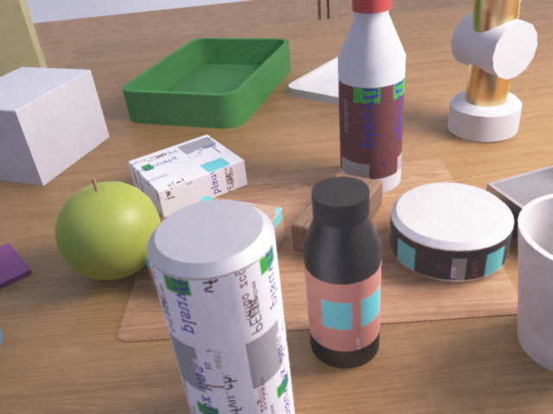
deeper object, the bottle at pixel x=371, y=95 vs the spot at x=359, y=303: The bottle at pixel x=371, y=95
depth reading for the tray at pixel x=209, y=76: 78.2 cm
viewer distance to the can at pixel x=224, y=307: 21.2 cm
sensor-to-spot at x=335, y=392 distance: 30.9 cm
